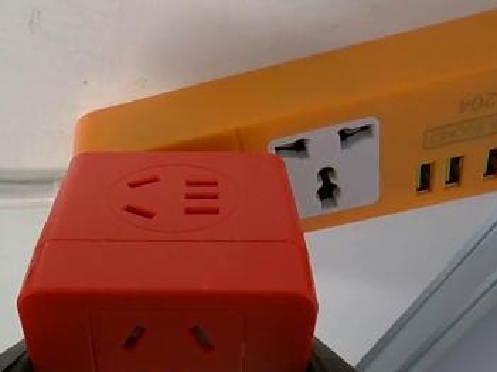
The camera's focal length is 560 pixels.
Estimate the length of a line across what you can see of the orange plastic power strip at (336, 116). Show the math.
Physical span ~ 5.6 cm
Edges: (320, 53), (362, 218)
Span in pixels = sqrt((362 - 320)**2 + (218 - 53)**2) = 170 px
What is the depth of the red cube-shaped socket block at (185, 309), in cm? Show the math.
Physical span ~ 5.7 cm
Edges: (19, 309), (316, 309)
Span in pixels = 316 - 19 = 297 px
Distance from the camera = focal length * physical span / span in pixels = 560 * 5.7 / 297 = 10.7 cm
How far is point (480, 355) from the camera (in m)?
0.34
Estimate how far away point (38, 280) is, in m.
0.11
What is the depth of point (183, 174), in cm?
13.7
